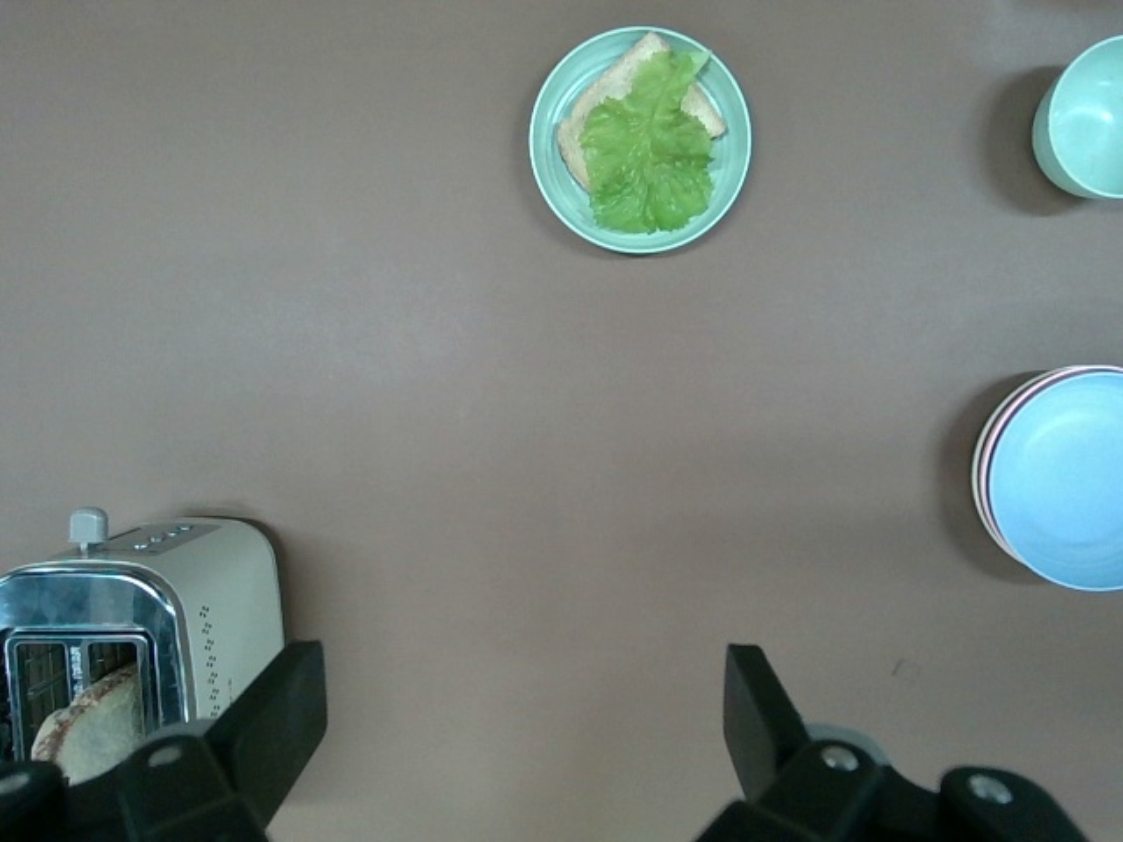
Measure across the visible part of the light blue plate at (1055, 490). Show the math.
Actual span ≈ 18.0 cm
Opposite edges: (1055, 385), (1055, 581)
Apparent span = 581 − 385 = 196 px
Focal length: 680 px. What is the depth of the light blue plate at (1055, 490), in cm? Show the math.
Distance = focal length × actual span ÷ apparent span = 680 × 18.0 ÷ 196 = 62.4 cm
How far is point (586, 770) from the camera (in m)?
0.667
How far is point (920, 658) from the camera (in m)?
0.654
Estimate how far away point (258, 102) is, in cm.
61.9
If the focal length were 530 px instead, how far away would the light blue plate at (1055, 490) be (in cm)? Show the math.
Distance = focal length × actual span ÷ apparent span = 530 × 18.0 ÷ 196 = 48.7 cm
